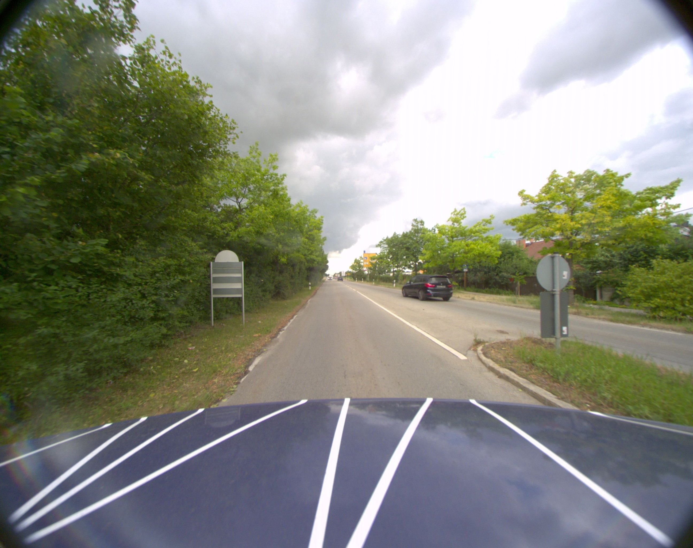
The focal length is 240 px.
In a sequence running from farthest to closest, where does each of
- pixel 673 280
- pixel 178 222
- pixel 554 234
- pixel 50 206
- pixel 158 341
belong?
pixel 554 234 → pixel 673 280 → pixel 178 222 → pixel 158 341 → pixel 50 206

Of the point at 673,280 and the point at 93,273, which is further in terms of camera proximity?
the point at 673,280

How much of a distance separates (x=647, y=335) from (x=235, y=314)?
1375cm

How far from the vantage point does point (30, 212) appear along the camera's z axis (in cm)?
307

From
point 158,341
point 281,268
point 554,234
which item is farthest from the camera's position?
point 281,268

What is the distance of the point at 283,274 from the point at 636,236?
19.7 m

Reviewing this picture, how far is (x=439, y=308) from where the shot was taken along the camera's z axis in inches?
485

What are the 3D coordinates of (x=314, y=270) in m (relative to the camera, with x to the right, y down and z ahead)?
(-6.17, -1.14, 45.04)

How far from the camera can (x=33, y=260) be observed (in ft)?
9.28

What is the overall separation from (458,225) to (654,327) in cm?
1412

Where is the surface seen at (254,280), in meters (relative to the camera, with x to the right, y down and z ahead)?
(-4.79, 0.19, 12.45)

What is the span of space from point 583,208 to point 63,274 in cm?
1538

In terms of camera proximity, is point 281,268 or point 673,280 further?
point 281,268

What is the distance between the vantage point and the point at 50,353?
2.56 m

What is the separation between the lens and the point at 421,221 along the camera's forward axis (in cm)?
2816

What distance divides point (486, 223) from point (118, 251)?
21.2 metres

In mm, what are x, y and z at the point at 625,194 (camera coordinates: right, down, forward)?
(10358, -3044, 9085)

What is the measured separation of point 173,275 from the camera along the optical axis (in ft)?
17.1

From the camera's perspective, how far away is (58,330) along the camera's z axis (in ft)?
8.96

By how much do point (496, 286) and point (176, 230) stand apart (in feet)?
83.7

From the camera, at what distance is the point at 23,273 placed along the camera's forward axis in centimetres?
270

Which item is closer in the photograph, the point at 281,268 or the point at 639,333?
the point at 639,333

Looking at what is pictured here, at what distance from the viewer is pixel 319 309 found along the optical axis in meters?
12.5
